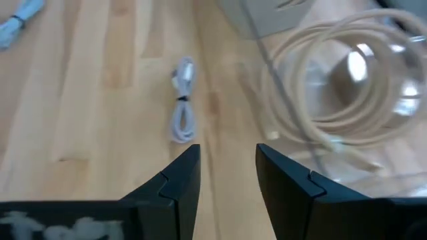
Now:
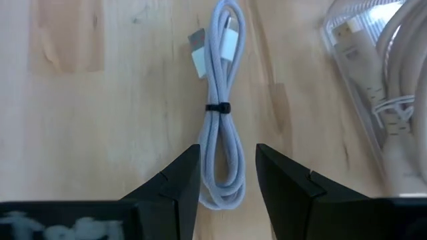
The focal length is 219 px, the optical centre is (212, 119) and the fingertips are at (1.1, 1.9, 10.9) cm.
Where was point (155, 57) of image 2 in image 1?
[155, 81]
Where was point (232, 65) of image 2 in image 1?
[189, 82]
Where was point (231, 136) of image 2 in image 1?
[188, 112]
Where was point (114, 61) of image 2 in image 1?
[137, 82]
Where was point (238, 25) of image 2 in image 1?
[193, 66]
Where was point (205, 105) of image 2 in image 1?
[176, 99]
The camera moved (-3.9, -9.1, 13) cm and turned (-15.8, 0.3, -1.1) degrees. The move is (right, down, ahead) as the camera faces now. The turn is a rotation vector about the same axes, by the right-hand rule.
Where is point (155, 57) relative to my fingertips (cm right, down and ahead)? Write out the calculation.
Match in image 1: (155, 81)
Lens distortion: small
With the camera's turn undone = (155, 81) rotated by (15.8, -0.3, 1.1) degrees = (150, 12)
Shift in y = 12 - 57 = -45 px
Pixels from centre = 12 - 119 = -107 px
Depth = (focal length · move down - pixels from centre · move ahead) / shift = (219 · (-9.1) - (-107) · 13) / (-45) = (-1992.9 - (-1391)) / (-45) = -601.9 / (-45) = 13.4 cm
Right of the camera = (x - centre x) · depth / focal length = (155 - 212) · 13.4 / 219 = -3.5 cm
Down from the camera = (y - centre y) · depth / focal length = (57 - 119) · 13.4 / 219 = -3.8 cm
Offset = (right, down, depth) - fingertips = (-3.5, -3.8, 13.4) - (1.1, 1.9, 10.9) = (-4.6, -5.7, 2.5) cm
If I closed now, would that point be between the fingertips? no
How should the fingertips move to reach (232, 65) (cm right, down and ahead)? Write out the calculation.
Match in image 1: (189, 82)
Lens distortion: small
With the camera's turn undone = (189, 82) rotated by (15.8, -0.3, 1.1) degrees = (187, 15)
Shift in y = 15 - 65 = -50 px
Pixels from centre = 15 - 119 = -104 px
Depth = (focal length · move down - pixels from centre · move ahead) / shift = (219 · (-9.1) - (-104) · 13) / (-50) = (-1992.9 - (-1352)) / (-50) = -640.9 / (-50) = 12.8 cm
Right of the camera = (x - centre x) · depth / focal length = (232 - 212) · 12.8 / 219 = 1.2 cm
Down from the camera = (y - centre y) · depth / focal length = (65 - 119) · 12.8 / 219 = -3.2 cm
Offset = (right, down, depth) - fingertips = (1.2, -3.2, 12.8) - (1.1, 1.9, 10.9) = (0.1, -5.1, 1.9) cm
If I closed now, would that point be between the fingertips? no
